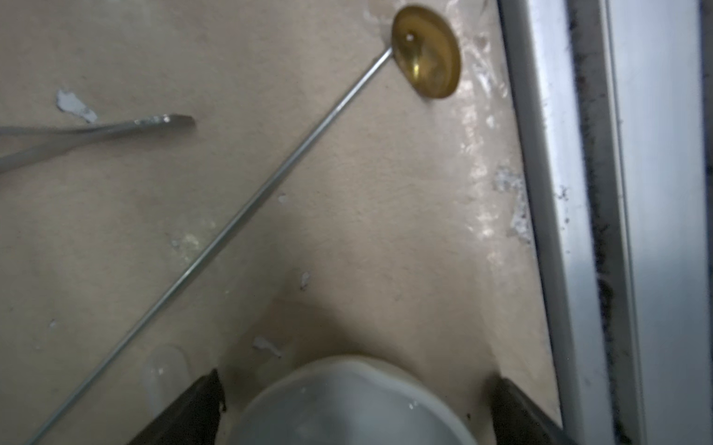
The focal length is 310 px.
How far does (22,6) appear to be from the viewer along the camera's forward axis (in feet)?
0.252

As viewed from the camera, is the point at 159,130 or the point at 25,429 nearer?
the point at 159,130

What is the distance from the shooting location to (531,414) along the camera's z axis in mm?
74

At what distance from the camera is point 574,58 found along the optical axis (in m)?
0.079

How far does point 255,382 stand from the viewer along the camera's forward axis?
10.0 centimetres

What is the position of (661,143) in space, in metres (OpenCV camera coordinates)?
(0.079, -0.019, 0.081)

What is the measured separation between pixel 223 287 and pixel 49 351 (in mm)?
62

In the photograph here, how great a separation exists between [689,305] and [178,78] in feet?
0.504

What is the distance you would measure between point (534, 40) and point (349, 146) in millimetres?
52

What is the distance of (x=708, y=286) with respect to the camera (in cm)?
9.1

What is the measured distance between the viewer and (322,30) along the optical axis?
0.249 feet

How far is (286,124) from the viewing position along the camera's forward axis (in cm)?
8.1

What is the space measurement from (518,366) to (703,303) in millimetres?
55

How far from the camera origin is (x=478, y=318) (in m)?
0.092

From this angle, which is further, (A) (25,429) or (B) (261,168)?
(A) (25,429)

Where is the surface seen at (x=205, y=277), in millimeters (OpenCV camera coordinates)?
(-44, 15, 92)

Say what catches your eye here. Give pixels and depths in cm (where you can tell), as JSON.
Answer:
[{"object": "small white dish", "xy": [352, 430]}, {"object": "spoon", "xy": [227, 229], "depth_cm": 8.8}]
